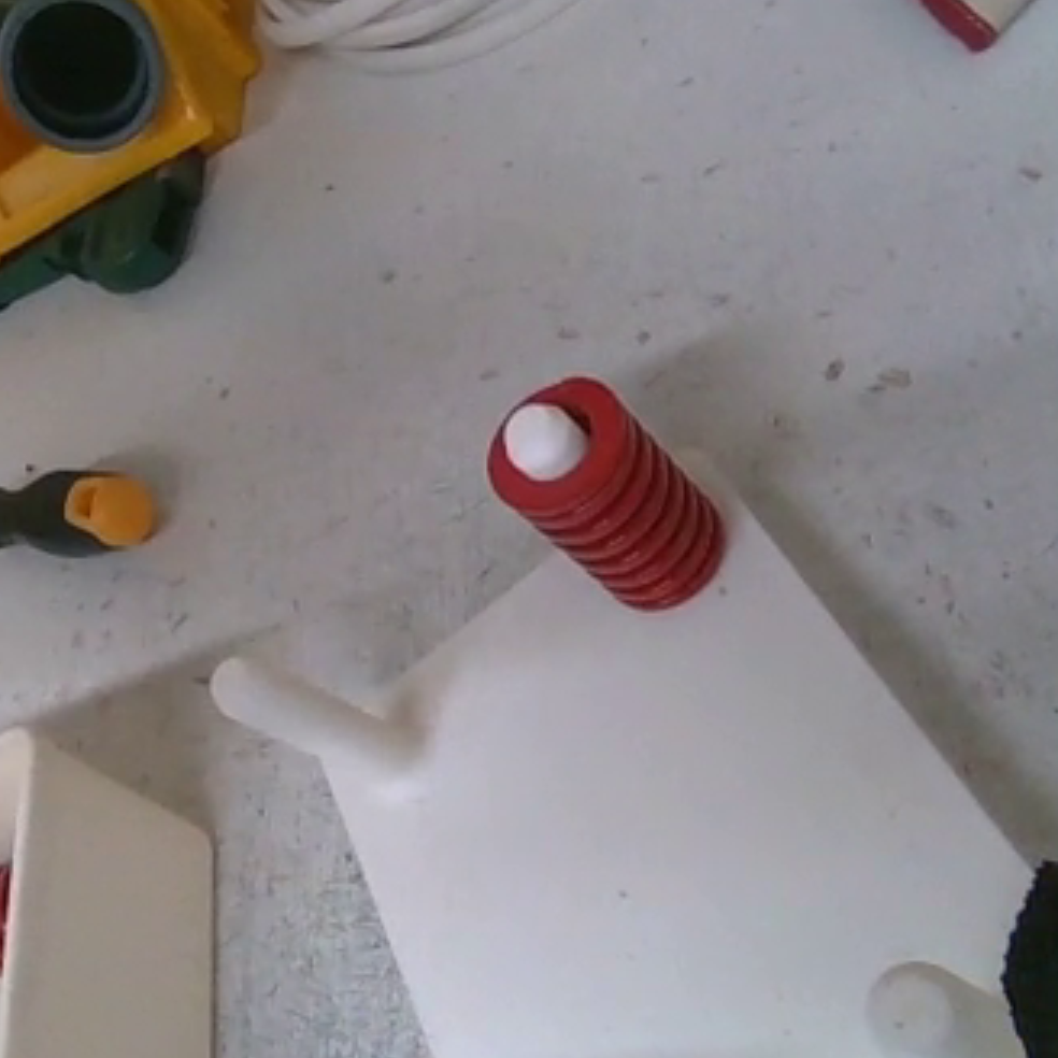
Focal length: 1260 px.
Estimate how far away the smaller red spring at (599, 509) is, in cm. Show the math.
Actual size ≈ 2.7 cm
Edge pixels: (563, 546), (659, 450)
Size in pixels = √((659 - 563)² + (546 - 450)²) = 136 px
Depth = focal length × actual size / size in pixels = 1260 × 2.7 / 136 = 25.0 cm
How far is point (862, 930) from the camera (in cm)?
22.2
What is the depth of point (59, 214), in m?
0.50
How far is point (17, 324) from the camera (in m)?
0.54
